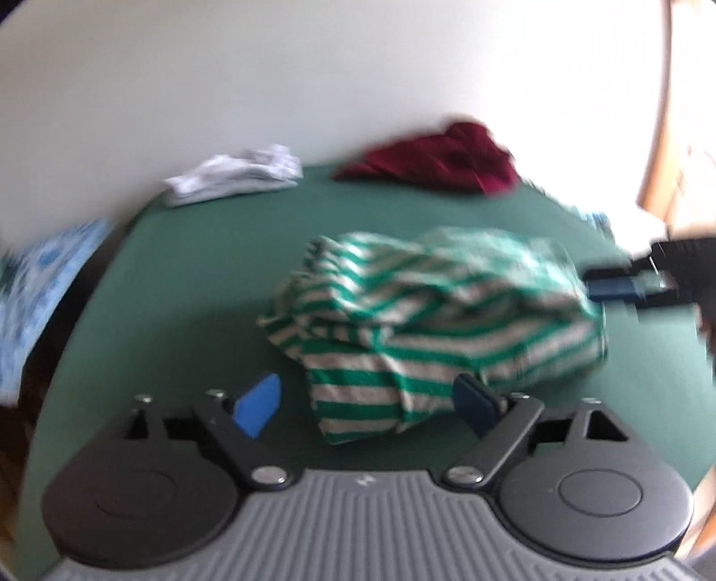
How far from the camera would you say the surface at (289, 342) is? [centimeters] approx. 25.2 cm
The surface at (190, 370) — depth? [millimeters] approx. 251 mm
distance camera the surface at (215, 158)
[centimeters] approx. 55.4 cm
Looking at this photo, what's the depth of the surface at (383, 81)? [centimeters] approx. 62.7 cm
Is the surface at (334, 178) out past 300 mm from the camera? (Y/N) Y
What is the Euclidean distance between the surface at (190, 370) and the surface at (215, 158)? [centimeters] approx. 46.6 cm
